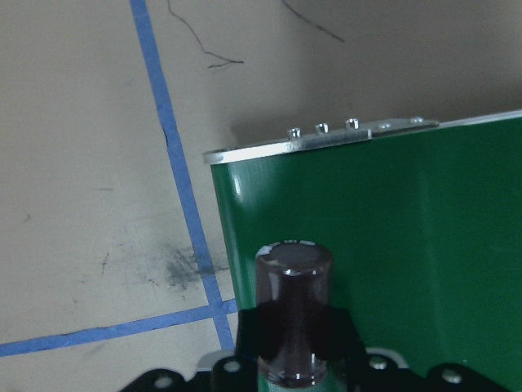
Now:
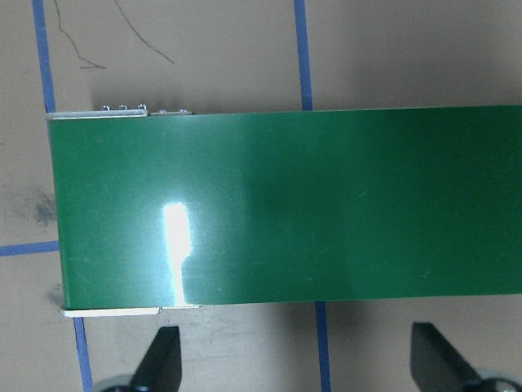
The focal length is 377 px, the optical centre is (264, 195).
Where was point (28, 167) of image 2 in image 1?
[150, 217]
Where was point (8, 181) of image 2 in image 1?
[125, 238]
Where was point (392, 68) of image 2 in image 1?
out of view
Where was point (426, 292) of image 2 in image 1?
out of view
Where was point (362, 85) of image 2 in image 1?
out of view
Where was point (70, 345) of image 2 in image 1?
out of view
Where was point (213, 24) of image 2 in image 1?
out of view
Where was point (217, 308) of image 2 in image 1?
hidden
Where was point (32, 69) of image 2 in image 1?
[137, 77]
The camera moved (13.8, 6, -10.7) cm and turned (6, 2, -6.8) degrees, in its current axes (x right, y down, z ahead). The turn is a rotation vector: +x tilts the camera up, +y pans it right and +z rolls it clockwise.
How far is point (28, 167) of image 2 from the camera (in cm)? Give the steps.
In image 1: (150, 217)
Lens distortion: small
Without the rotation = (150, 217) rotated by (-6, -2, 6.8) degrees = (130, 243)
Disparity in x = 130 - 28 = 102 px
Pixels from centre = 130 - 264 = -134 px
Depth = (focal length × move right - pixels from centre × move ahead) / disparity = (377 × 13.8 - (-134) × (-10.7)) / 102 = (5202.6 - 1433.8) / 102 = 3768.8 / 102 = 36.9 cm
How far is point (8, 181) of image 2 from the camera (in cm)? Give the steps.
In image 1: (125, 238)
Lens distortion: small
Without the rotation = (125, 238) rotated by (-6, -2, 6.8) degrees = (101, 261)
Disparity in x = 101 - 8 = 93 px
Pixels from centre = 101 - 264 = -163 px
Depth = (focal length × move right - pixels from centre × move ahead) / disparity = (377 × 13.8 - (-163) × (-10.7)) / 93 = (5202.6 - 1744.1) / 93 = 3458.5 / 93 = 37.2 cm
